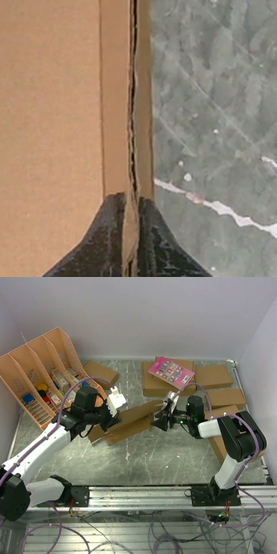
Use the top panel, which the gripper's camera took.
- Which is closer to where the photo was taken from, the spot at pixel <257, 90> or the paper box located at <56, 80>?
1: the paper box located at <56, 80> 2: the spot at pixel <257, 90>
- 1: the paper box located at <56, 80>
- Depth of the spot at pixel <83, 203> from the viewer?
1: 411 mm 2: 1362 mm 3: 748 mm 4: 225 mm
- 4: 225 mm
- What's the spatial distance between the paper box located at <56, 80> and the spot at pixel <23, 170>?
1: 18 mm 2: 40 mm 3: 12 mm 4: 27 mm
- 2: 40 mm
